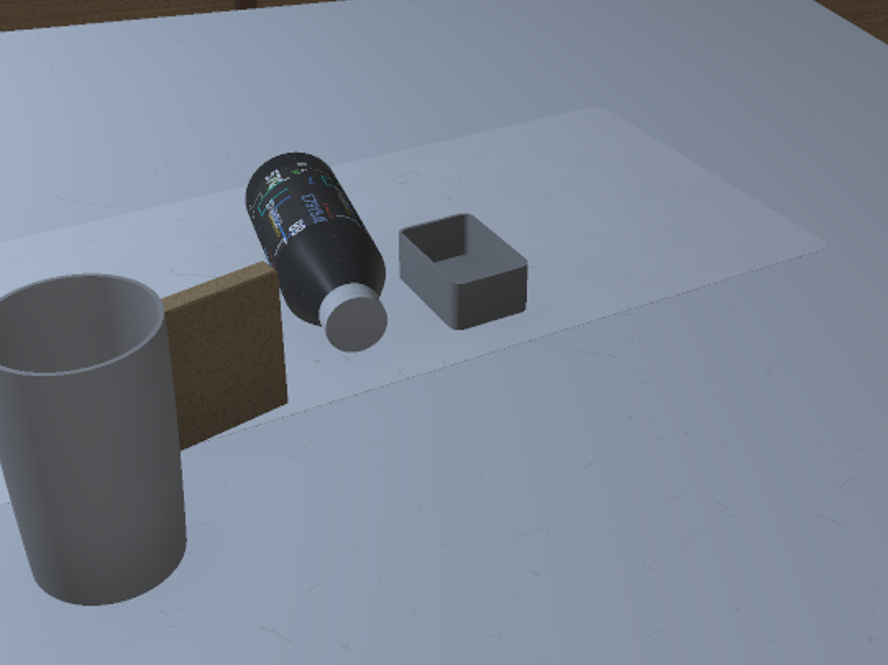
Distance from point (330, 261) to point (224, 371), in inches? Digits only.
3
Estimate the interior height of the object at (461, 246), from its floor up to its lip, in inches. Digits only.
1
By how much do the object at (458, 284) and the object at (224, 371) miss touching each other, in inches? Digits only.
4
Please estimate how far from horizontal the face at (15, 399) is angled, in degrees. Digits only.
90
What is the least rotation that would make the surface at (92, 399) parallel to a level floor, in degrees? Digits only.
90
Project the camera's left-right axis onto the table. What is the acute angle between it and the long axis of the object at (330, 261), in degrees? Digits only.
72
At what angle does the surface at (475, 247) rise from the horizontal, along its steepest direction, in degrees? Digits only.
90
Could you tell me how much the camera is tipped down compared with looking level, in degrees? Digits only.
33
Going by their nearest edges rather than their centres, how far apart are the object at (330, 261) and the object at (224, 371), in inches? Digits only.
1
